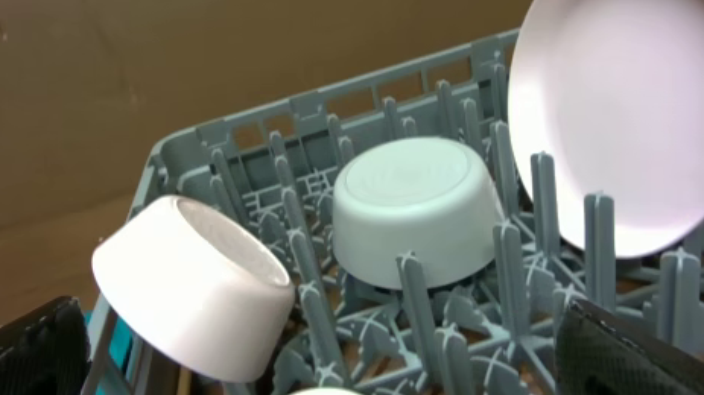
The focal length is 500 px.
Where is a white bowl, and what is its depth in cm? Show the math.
Location: (417, 199)
Endpoints: (333, 212), (502, 212)
Apparent size = 502 - 333 = 169 px
Physical size ≈ 10.2 cm
Depth = focal length × physical size / apparent size = 500 × 10.2 / 169 = 30.2 cm
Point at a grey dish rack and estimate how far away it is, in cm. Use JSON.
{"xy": [456, 338], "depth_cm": 19.7}
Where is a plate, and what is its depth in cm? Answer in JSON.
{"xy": [639, 78], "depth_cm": 28.8}
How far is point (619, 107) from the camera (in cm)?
30.2
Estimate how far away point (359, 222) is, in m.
0.293
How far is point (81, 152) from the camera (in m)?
0.602
